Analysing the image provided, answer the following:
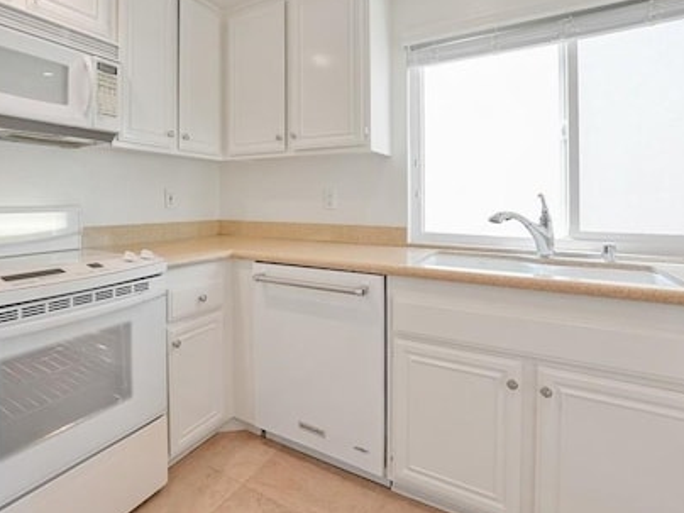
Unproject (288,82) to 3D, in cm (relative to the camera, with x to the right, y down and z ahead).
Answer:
(-29, -90, 217)

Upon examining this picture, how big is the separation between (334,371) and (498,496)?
26.5 inches

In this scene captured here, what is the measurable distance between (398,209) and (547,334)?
1.04m

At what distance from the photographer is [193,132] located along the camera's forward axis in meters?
2.14

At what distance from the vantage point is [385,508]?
1.69 meters

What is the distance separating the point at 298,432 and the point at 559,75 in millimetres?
1942

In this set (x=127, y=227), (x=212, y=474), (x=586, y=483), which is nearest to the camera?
(x=586, y=483)

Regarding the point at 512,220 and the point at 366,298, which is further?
the point at 512,220

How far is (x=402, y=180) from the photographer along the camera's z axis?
2.30m

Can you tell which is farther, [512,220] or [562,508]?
[512,220]

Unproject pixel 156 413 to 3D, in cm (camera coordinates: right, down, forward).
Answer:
(-71, 60, 155)

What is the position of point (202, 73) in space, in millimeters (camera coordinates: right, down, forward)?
(-760, -988, 2186)

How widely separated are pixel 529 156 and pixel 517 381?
112 centimetres

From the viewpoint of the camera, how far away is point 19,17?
1.22 metres

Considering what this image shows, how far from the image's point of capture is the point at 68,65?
1.39 metres

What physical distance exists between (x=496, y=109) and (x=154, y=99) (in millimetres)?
1632

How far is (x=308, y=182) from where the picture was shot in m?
2.51

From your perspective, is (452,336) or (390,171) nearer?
(452,336)

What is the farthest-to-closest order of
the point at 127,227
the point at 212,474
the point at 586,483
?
the point at 127,227 > the point at 212,474 > the point at 586,483

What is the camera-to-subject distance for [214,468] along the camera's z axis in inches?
71.1

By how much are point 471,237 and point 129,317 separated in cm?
161

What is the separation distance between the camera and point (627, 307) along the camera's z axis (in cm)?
136

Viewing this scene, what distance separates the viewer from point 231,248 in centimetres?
209
